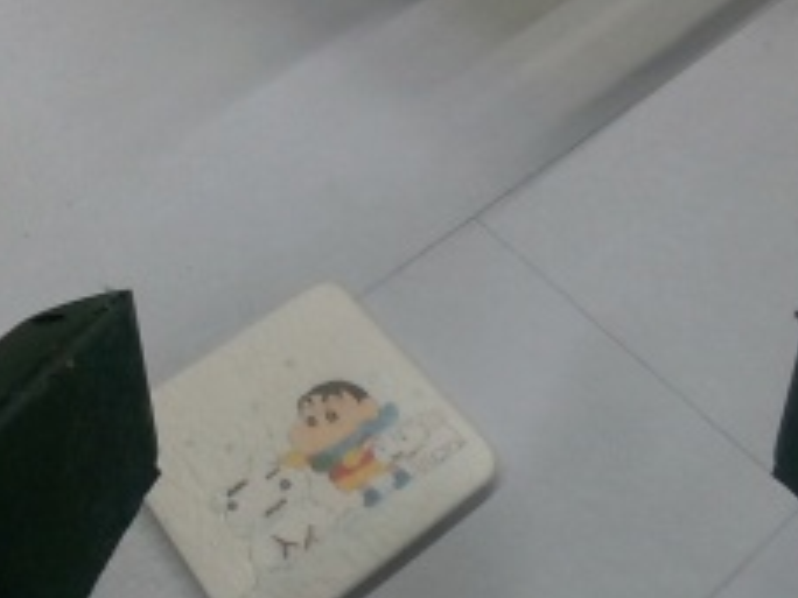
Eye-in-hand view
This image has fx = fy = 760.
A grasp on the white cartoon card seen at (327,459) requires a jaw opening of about 57 millimeters.
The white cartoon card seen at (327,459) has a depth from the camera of 145 millimeters.
